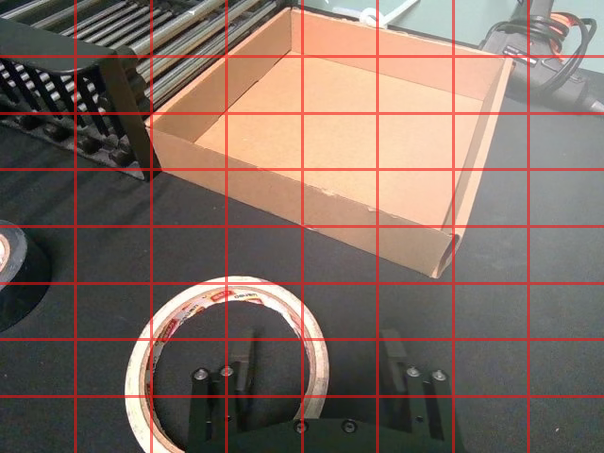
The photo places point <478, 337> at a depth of 0.188 metres.
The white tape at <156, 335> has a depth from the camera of 0.179 metres.
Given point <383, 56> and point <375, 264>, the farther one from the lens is point <383, 56>.
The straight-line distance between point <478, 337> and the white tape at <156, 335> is 0.161 metres.
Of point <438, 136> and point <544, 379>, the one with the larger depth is point <438, 136>.
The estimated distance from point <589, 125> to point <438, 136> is 0.127 metres.
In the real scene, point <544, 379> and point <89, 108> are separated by 0.299 metres, point to point.
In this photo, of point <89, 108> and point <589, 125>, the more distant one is point <589, 125>.
